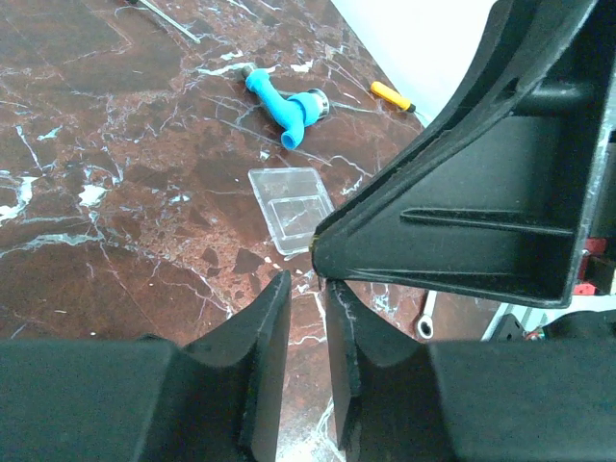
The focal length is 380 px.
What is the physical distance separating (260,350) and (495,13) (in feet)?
0.474

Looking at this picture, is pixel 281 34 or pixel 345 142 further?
pixel 281 34

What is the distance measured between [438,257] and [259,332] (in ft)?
0.231

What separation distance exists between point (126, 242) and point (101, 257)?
0.021m

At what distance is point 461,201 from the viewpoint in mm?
119

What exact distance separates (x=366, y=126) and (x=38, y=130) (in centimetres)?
38.2

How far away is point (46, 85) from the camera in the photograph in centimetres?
29.4

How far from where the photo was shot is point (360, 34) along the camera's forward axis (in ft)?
2.149

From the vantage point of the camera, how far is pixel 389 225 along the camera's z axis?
0.123m

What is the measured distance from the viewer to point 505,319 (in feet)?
1.580

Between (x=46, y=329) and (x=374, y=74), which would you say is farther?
(x=374, y=74)

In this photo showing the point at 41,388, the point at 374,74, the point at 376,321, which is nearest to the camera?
the point at 41,388

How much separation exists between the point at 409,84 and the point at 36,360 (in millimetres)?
699

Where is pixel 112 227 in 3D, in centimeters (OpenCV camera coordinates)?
(-14.3, -0.3, 27.2)

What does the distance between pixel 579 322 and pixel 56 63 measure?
0.514m

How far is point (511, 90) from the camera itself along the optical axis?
0.106 m

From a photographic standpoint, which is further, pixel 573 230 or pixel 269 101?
pixel 269 101

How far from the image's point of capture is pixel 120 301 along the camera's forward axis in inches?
9.98

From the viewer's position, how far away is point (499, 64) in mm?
127

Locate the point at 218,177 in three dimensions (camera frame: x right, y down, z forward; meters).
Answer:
(-0.083, -0.050, 0.346)

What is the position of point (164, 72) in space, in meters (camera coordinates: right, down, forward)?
(-0.142, -0.156, 0.367)

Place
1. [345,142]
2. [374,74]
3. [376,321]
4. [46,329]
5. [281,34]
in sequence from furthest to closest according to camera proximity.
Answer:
1. [374,74]
2. [281,34]
3. [345,142]
4. [46,329]
5. [376,321]

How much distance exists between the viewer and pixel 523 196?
0.381 ft
